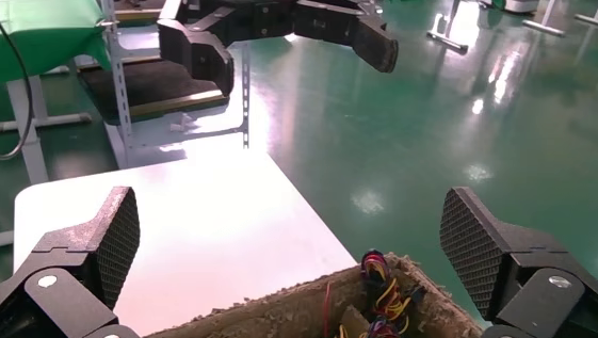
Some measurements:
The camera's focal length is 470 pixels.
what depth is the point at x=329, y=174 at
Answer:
Around 217.2 cm
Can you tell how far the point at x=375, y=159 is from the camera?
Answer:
Around 228.6 cm
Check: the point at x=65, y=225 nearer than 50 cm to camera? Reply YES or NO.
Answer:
NO
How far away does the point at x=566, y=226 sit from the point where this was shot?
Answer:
Around 192.1 cm
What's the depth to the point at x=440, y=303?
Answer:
Around 44.4 cm
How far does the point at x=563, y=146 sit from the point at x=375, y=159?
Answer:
Around 98.4 cm
